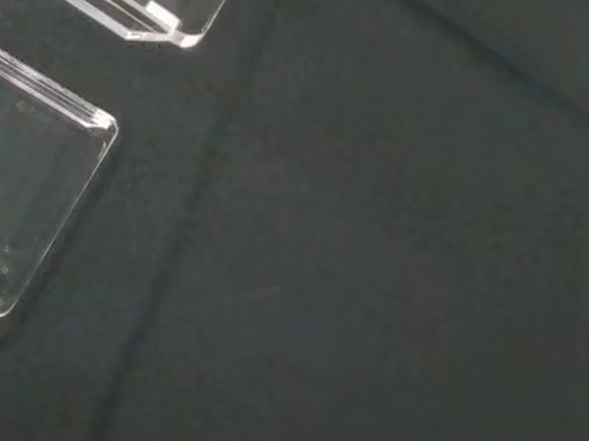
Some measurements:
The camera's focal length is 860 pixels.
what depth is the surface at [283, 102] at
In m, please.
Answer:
About 0.417 meters.
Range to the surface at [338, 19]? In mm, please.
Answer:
About 452 millimeters.
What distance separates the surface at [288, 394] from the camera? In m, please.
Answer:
About 0.367 meters.
